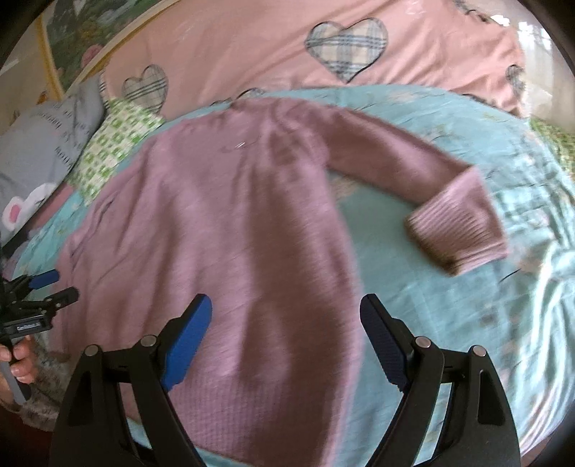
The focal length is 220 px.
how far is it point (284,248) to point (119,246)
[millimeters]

267 millimeters

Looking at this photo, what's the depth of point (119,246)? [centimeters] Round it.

27 centimeters

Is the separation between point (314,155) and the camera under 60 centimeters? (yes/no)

Yes

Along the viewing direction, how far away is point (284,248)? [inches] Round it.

8 inches

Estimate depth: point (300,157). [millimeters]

307 millimeters

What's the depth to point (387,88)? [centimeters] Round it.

42 centimeters

